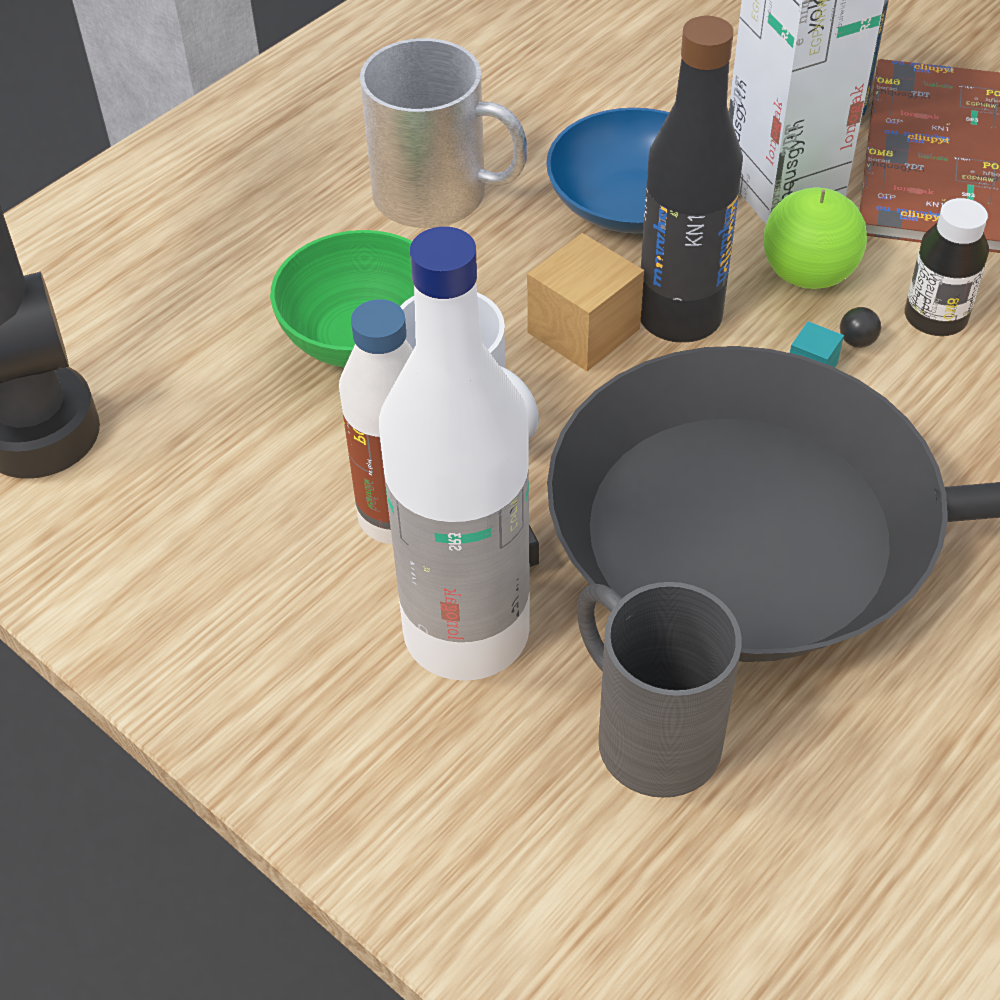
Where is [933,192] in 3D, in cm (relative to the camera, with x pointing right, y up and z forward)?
(32.3, 22.9, 116.2)

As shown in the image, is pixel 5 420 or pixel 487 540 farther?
pixel 5 420

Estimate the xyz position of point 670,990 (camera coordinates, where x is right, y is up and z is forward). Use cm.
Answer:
(8.7, -25.0, 79.5)

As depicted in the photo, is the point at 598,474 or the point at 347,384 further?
the point at 598,474

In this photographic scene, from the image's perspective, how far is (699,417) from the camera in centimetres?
103.2

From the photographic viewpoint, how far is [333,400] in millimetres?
1056

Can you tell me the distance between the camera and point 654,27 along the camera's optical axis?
1.320 m

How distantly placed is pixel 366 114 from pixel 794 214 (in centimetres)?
31.1

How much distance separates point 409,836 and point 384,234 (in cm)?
44.3

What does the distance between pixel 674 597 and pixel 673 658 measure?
0.191ft

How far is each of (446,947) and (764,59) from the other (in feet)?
2.089

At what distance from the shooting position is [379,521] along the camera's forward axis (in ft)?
3.158

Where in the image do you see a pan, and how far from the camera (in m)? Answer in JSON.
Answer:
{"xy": [756, 493], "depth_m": 0.993}

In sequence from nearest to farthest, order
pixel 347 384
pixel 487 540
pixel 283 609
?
pixel 487 540 < pixel 347 384 < pixel 283 609

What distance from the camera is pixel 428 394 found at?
0.752m

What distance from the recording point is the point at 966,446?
1020 mm

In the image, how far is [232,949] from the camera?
175.6cm

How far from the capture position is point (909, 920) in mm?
816
